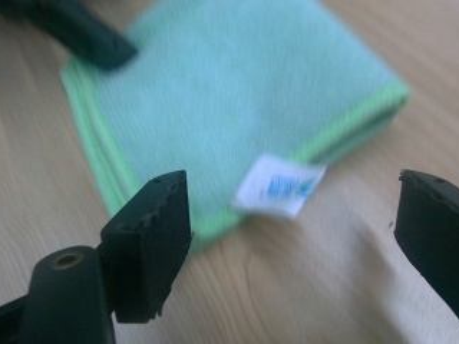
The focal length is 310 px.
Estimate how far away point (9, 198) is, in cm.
14.1
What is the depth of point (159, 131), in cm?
14.6
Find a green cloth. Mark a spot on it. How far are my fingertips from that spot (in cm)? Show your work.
Where the fingertips would meet: pixel (290, 189), depth ≈ 11.2 cm
Green cloth: pixel (253, 80), depth ≈ 14.8 cm
Ahead = object depth − fingertip depth = 14.8 − 11.2 = 3.6 cm
Right of the fingertips ≈ -1.5 cm
Down from the fingertips ≈ -5.0 cm
Straight-line distance = √(ahead² + right² + down²) = √(3.6² + (-1.5)² + (-5.0)²) = 6.3 cm
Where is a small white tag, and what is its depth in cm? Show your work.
Location: (280, 182)
Edge pixels: (244, 180), (310, 194)
Span in the image = √((310 − 244)² + (194 − 180)²) = 67 px
Actual span ≈ 2.8 cm
Distance from the camera = focal length × actual span ÷ span in the image = 310 × 2.8 ÷ 67 = 13.0 cm
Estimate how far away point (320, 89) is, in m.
0.138
